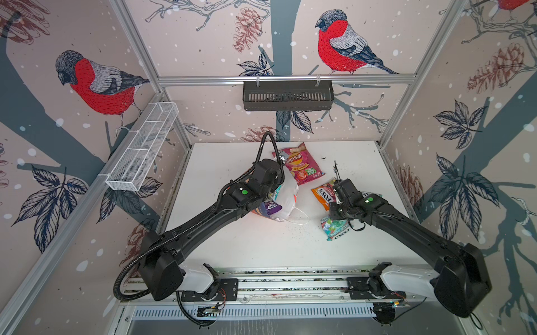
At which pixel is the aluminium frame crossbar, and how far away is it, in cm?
(161, 81), 94.2 cm
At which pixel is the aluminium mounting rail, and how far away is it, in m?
(296, 282), 0.779 m
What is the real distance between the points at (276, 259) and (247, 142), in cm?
70.5
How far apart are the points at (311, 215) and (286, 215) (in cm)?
16.9
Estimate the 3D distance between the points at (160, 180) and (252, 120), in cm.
56.4
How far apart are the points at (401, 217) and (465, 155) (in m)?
0.416
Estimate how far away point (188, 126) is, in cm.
117.6
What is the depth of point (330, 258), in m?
0.830
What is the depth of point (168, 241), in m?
0.423
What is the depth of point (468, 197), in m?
0.699
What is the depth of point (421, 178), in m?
0.940
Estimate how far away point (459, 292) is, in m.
0.396
